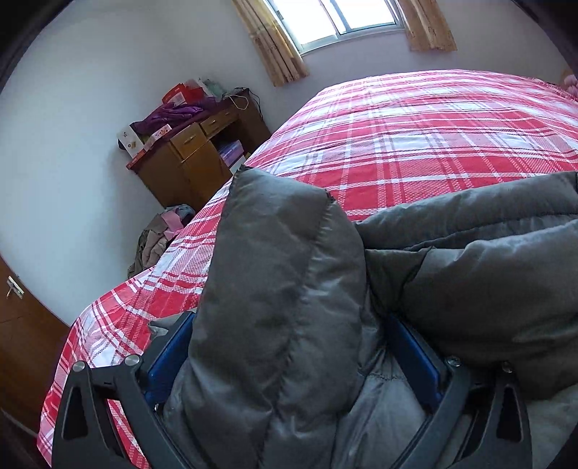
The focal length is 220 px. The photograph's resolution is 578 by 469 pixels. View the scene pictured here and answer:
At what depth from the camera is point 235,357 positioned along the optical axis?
7.0 cm

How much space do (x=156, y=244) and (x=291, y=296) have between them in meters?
1.467

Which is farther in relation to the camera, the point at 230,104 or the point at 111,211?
the point at 230,104

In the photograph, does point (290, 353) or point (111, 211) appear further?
point (111, 211)

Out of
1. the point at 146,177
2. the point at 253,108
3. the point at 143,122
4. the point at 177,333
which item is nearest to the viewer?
the point at 177,333

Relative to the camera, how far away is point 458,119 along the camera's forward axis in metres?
0.216

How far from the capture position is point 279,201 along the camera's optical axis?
0.303ft

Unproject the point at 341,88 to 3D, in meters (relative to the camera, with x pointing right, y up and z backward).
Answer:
(0.200, 0.639, -0.709)

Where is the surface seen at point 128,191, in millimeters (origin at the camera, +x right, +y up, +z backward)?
(-1208, 428, -1304)

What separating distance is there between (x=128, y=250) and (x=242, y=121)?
1364 mm

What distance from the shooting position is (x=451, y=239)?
0.082 metres

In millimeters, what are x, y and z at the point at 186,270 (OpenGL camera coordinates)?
(-112, -23, -222)

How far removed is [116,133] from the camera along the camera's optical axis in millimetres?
1140

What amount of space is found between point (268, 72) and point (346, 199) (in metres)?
1.946

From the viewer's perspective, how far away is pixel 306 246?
0.089 metres

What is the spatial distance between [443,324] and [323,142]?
0.307 meters

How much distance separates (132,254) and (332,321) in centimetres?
173.0

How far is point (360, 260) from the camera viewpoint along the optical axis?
0.094 m

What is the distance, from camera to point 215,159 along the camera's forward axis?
138.8 cm

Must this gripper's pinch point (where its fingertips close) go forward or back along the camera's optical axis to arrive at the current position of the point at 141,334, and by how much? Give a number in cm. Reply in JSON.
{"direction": "forward", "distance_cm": 5.2}

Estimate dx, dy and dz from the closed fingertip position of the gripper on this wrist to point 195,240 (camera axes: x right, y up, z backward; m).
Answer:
(-0.120, 0.045, -0.135)

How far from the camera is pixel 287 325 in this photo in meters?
0.076

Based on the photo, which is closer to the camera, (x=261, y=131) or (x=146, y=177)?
(x=146, y=177)

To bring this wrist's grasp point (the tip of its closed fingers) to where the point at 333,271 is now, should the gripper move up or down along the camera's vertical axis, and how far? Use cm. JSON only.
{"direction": "up", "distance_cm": 2.6}

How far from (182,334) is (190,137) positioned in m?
1.457

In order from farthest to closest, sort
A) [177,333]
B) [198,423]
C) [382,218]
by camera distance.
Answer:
[382,218], [177,333], [198,423]

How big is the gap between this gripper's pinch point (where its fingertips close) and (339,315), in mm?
55
